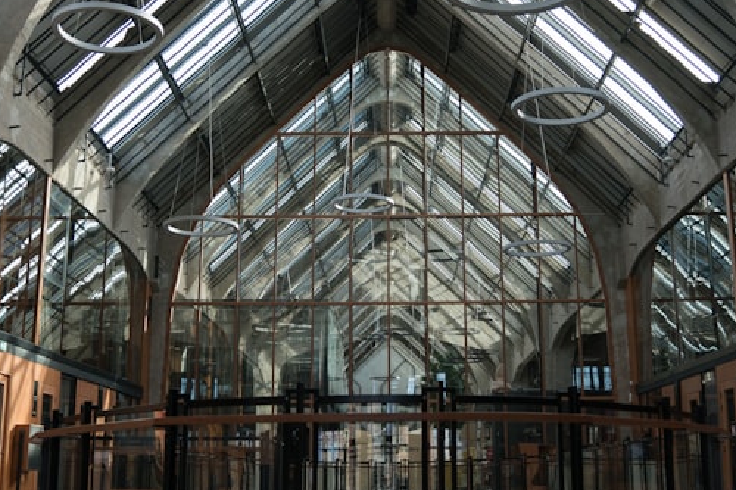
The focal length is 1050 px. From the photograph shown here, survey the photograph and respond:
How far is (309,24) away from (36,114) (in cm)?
1150

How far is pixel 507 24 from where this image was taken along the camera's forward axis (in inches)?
1371

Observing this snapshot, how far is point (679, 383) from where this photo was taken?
3353 centimetres

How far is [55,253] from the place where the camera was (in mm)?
30503

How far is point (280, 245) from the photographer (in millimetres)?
40040

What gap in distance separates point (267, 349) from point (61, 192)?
11.6 metres

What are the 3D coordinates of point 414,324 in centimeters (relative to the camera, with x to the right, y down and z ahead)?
(173, 293, 3911)

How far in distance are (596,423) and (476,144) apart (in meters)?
31.5

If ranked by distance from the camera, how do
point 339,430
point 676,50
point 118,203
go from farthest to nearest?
1. point 118,203
2. point 676,50
3. point 339,430

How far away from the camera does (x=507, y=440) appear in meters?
10.1

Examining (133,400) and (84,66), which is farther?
(133,400)

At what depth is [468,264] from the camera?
39.3 meters

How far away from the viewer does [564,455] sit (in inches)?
374

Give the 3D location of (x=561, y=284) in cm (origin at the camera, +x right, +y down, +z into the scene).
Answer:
(726, 148, 3940)

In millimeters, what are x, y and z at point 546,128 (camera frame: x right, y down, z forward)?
(6551, -4260, 38303)

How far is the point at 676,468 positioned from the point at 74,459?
651 cm

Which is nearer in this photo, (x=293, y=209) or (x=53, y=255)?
(x=53, y=255)

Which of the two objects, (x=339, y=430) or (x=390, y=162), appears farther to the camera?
(x=390, y=162)

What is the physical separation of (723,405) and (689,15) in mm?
10699

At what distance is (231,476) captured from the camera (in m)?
9.66

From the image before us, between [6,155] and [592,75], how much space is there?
18.0 m

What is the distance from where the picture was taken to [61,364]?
101ft

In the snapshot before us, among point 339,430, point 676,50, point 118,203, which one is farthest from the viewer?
point 118,203
